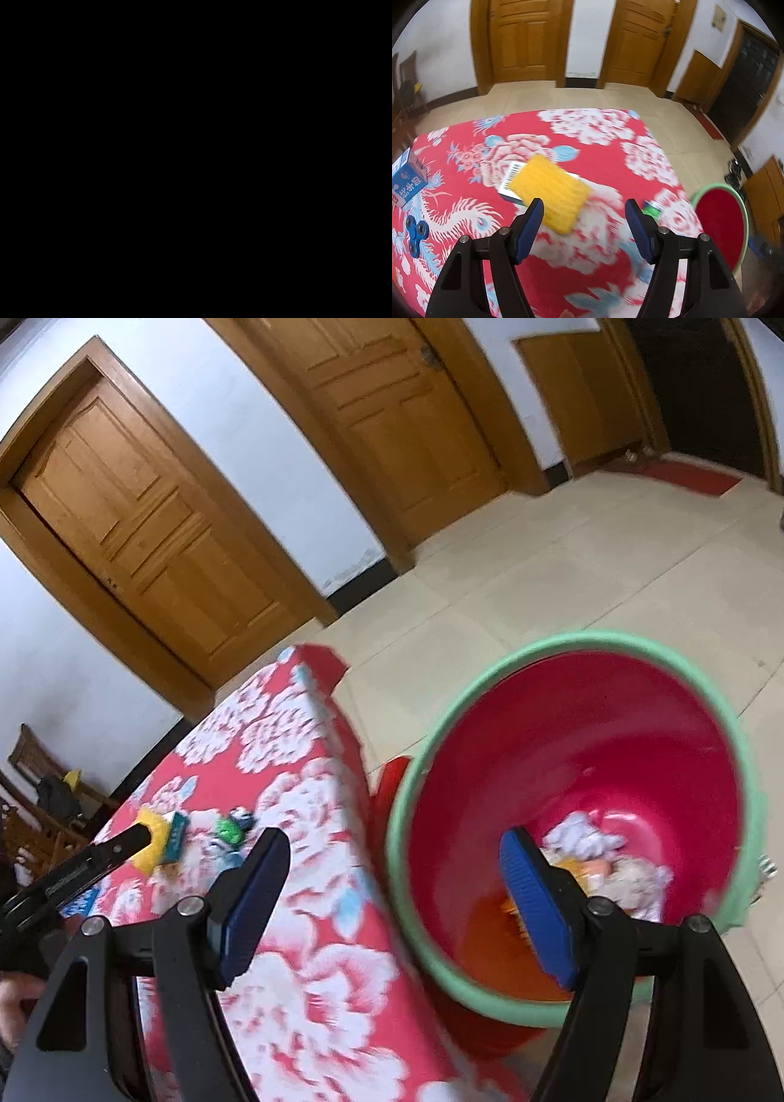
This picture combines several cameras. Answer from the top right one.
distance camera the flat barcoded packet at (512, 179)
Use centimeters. About 15 cm
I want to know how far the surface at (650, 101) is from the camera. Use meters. About 1.62 m
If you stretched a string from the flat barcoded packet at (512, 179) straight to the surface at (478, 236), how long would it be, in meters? About 0.09 m
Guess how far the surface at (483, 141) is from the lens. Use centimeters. About 22 cm
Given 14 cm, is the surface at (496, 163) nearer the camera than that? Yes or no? No
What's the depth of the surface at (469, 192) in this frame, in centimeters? About 16 cm
